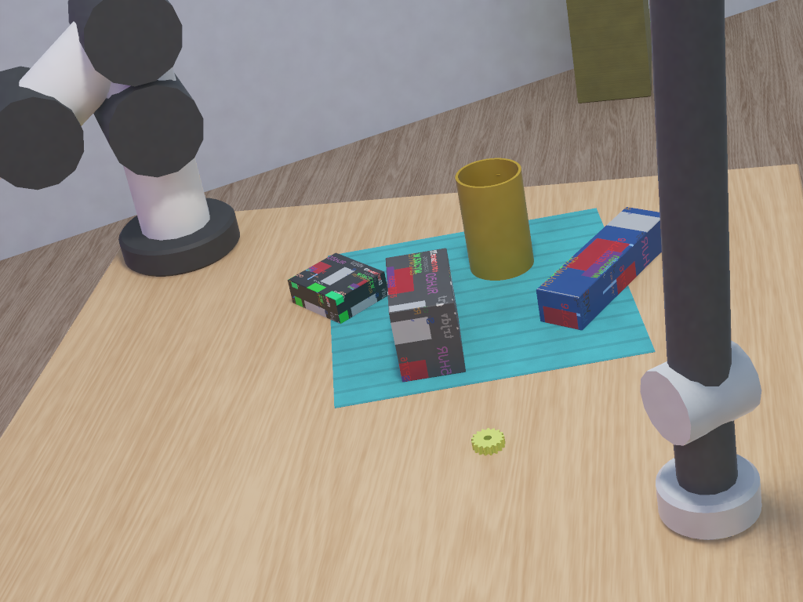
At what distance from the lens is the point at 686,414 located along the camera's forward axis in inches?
44.54

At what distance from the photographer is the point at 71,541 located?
1.34m

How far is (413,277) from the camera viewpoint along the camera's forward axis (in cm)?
148.4

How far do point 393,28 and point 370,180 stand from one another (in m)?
0.46

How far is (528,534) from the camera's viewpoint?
123.9 centimetres

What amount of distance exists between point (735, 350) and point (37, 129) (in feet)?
2.83

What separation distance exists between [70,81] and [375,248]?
39.0 cm

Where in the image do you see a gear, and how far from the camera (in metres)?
[488,441], 1.348 metres

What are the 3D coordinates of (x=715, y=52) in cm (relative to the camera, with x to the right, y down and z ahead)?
(21.0, -16.6, 99.4)

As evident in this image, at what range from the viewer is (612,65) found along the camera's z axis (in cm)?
405.7

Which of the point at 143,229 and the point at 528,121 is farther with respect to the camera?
the point at 528,121

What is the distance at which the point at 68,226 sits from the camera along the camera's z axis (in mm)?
3916

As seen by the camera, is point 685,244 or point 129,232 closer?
point 685,244

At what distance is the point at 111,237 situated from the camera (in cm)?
388.3

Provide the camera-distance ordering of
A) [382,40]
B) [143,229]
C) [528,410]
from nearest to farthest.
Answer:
1. [528,410]
2. [143,229]
3. [382,40]

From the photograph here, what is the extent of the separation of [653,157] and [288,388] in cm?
242.7

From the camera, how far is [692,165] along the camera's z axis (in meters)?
1.03

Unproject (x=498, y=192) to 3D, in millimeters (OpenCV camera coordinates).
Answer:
(102, -114, 1565)
